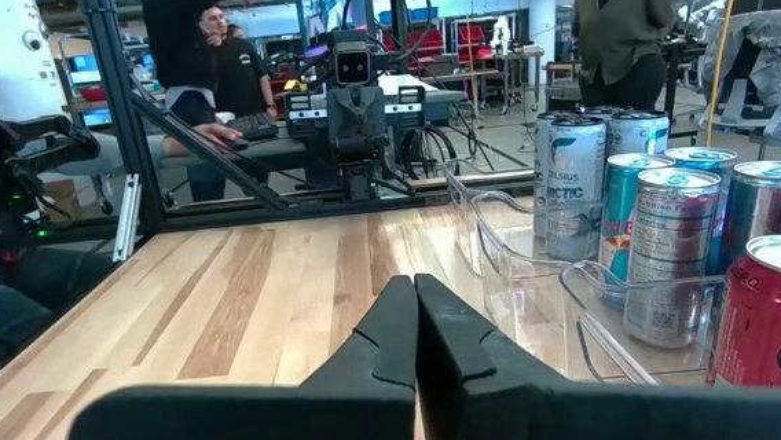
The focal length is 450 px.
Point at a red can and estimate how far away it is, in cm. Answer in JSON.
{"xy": [756, 354], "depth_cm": 23.4}
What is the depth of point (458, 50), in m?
4.83
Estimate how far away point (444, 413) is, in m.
0.07
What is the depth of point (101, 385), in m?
0.39
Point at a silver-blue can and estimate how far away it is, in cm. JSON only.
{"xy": [762, 198], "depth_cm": 32.0}
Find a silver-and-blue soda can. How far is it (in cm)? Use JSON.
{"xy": [637, 128], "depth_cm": 46.8}
